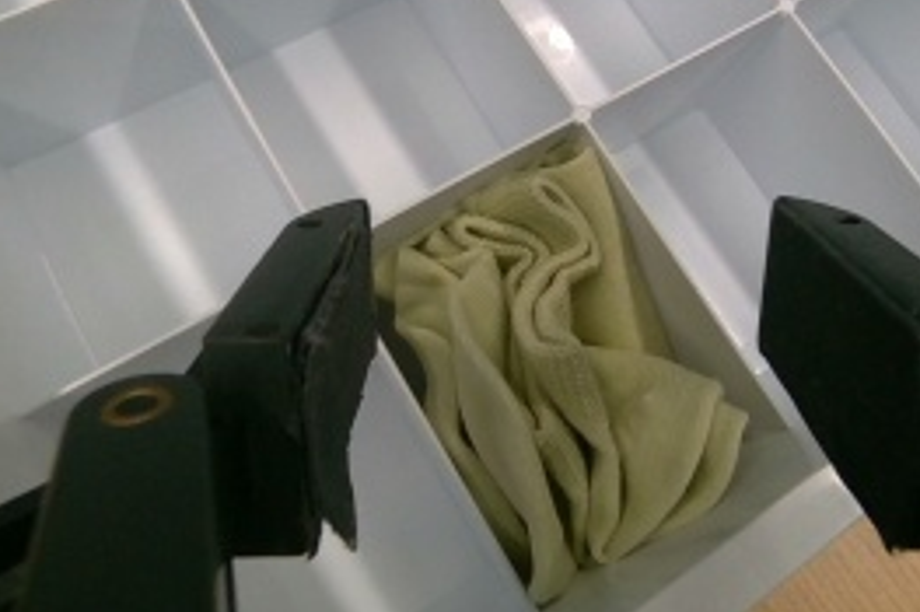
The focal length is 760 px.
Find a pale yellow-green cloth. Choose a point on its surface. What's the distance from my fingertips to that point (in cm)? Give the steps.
Where the fingertips would meet: at (566, 243), depth ≈ 11.2 cm
Pale yellow-green cloth: at (585, 431), depth ≈ 13.3 cm
Ahead = object depth - fingertip depth = 13.3 - 11.2 = 2.1 cm
Right of the fingertips ≈ 0.5 cm
Down from the fingertips ≈ 3.4 cm
Straight-line distance = √(ahead² + right² + down²) = √(2.1² + 0.5² + 3.4²) = 4.0 cm
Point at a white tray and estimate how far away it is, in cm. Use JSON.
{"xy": [61, 78], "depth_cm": 17.4}
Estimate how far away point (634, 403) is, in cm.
14.3
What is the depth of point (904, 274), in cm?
7.6
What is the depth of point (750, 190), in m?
0.22
